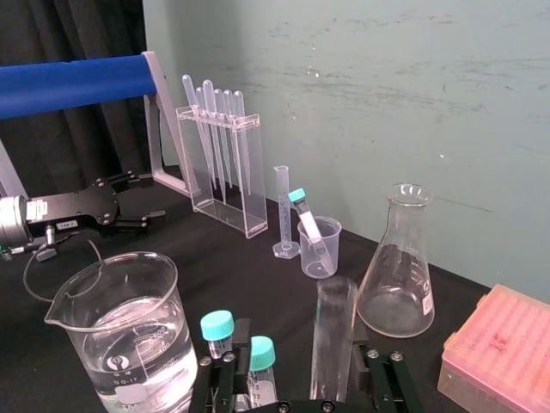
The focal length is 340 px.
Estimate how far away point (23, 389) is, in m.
0.325
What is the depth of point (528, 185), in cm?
55.7
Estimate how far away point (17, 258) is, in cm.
53.1
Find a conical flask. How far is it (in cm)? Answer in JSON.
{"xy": [394, 298], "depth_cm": 34.2}
